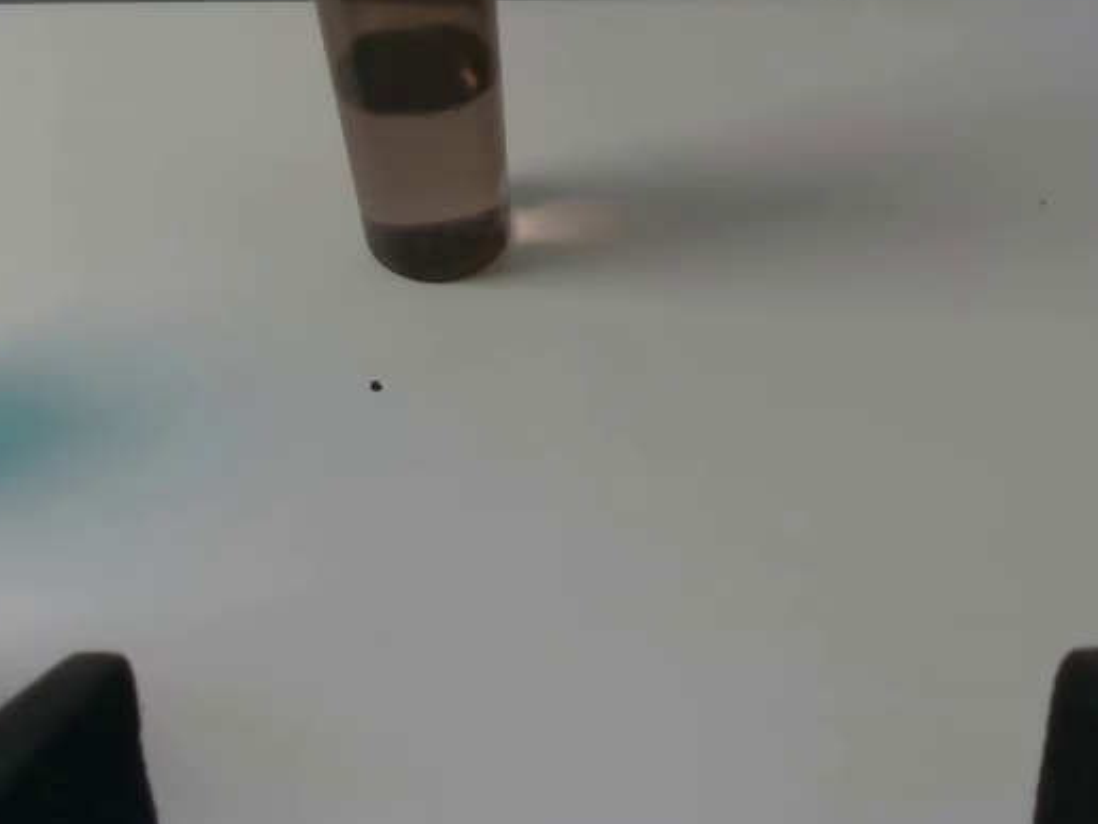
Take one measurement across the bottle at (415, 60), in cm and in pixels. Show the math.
Real size ≈ 6.1 cm
Endpoints: (328, 67), (498, 54)
Apparent size = √((498 - 328)² + (67 - 54)²) = 170 px
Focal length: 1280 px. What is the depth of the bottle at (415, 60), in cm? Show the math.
Distance = focal length · real size / apparent size = 1280 · 6.1 / 170 = 45.9 cm
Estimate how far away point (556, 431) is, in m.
0.46
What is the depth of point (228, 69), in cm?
62.3
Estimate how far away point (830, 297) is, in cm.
50.0
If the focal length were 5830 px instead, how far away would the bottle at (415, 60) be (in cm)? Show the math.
Distance = focal length · real size / apparent size = 5830 · 6.1 / 170 = 209.2 cm
